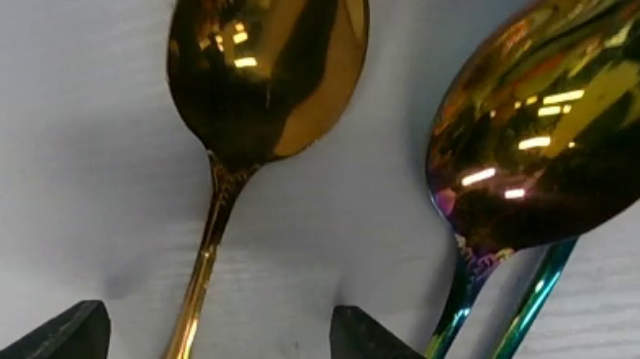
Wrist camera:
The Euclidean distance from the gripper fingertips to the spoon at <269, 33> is 6.8 centimetres.
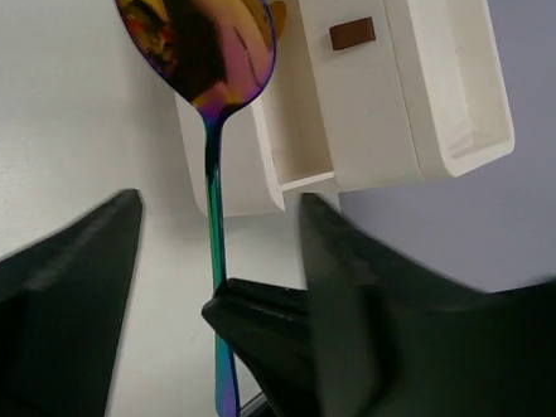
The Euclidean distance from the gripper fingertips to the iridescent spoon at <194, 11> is 5.7 centimetres.
